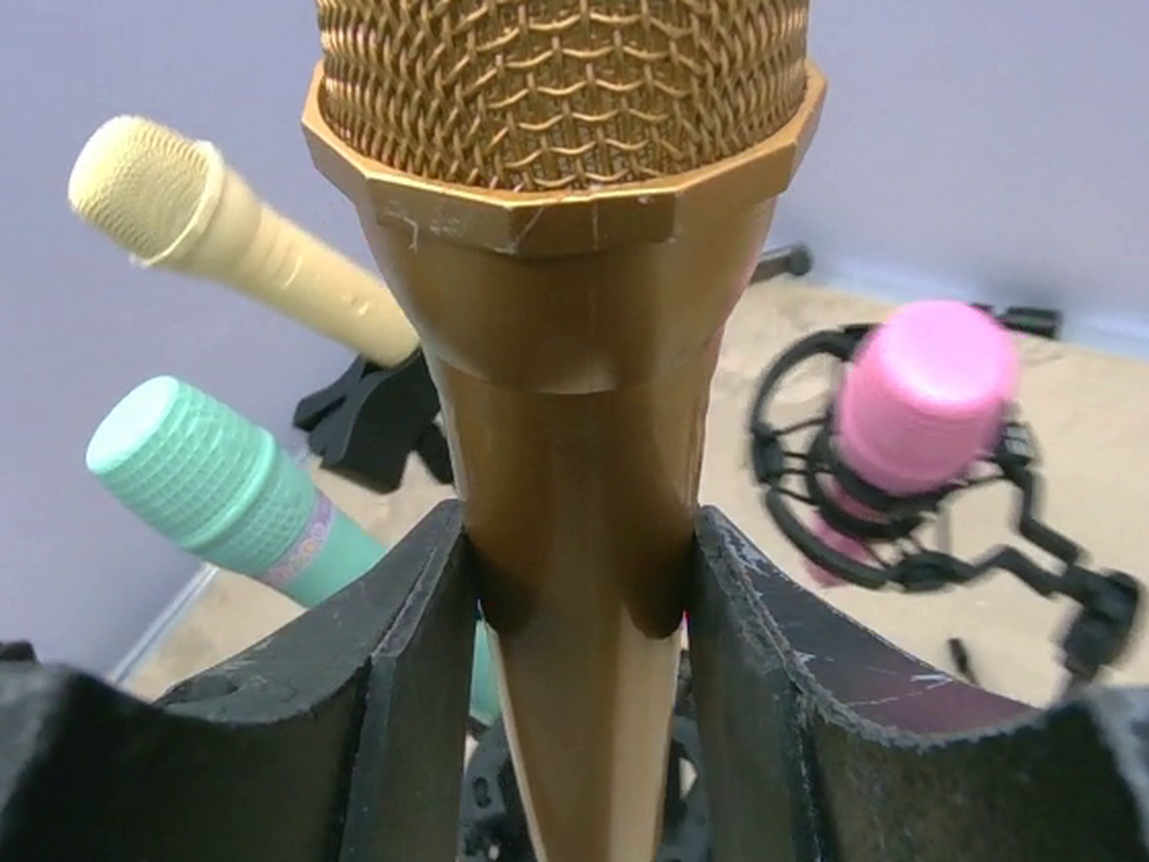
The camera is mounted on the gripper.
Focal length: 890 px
| the pink microphone @ column 928, row 388 grasp width | 4.4 centimetres |
| nearest pick (the pink microphone @ column 928, row 388, the gold microphone @ column 559, row 115) | The gold microphone |
| depth reading for the green microphone @ column 185, row 460 | 25.7 centimetres |
